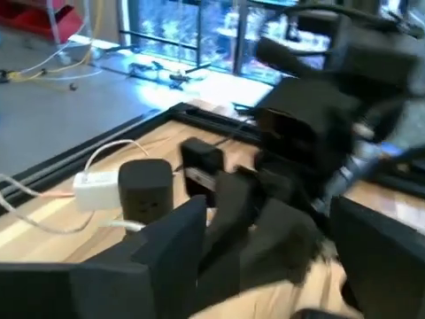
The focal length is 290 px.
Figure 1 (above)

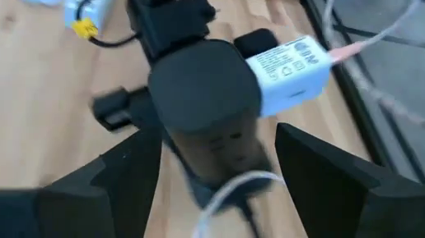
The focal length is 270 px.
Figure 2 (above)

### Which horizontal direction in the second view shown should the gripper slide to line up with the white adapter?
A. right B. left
A.

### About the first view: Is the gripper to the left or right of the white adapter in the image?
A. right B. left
A.

